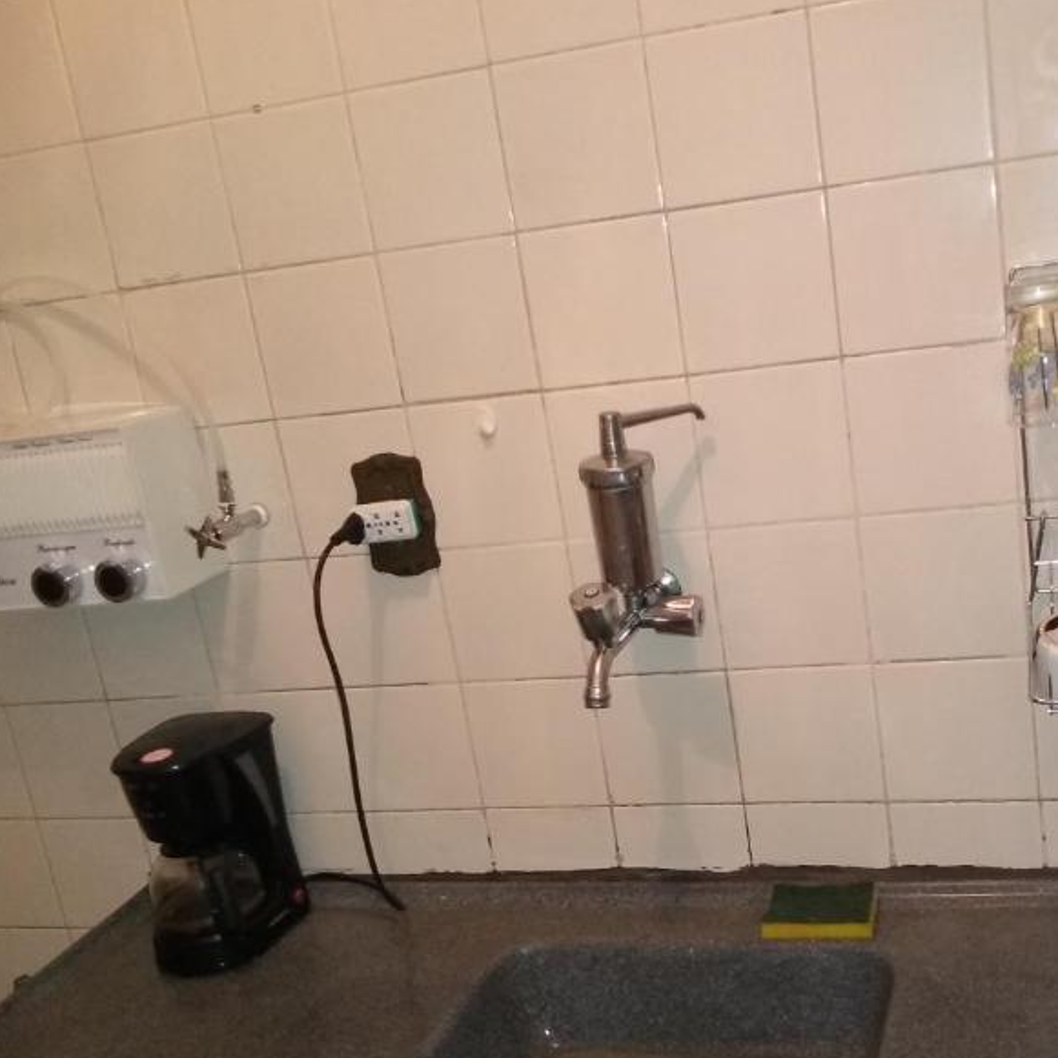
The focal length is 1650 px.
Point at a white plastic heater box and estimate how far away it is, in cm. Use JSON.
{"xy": [64, 510], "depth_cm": 165.7}
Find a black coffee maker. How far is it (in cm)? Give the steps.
Pixel: (213, 838)
Endpoints: (195, 714), (232, 967)
Span in pixels = sqrt((232 - 195)^2 + (967 - 714)^2) = 256 px
Actual span ≈ 26.4 cm
Distance from the camera = focal length * actual span / span in pixels = 1650 * 26.4 / 256 = 170.2 cm
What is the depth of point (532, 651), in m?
1.72
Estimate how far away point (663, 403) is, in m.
1.62
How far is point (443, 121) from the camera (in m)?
1.60
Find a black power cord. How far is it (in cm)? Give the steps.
Pixel: (345, 714)
Endpoints: (345, 519), (366, 889)
Span in pixels = sqrt((366 - 345)^2 + (889 - 519)^2) = 371 px
Actual span ≈ 37.8 cm
Distance from the camera = focal length * actual span / span in pixels = 1650 * 37.8 / 371 = 168.1 cm
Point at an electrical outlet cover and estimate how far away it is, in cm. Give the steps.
Pixel: (392, 487)
Endpoints: (381, 454), (417, 574)
Span in pixels = sqrt((417 - 381)^2 + (574 - 454)^2) = 125 px
Actual span ≈ 12.8 cm
Distance from the camera = focal length * actual span / span in pixels = 1650 * 12.8 / 125 = 169.0 cm
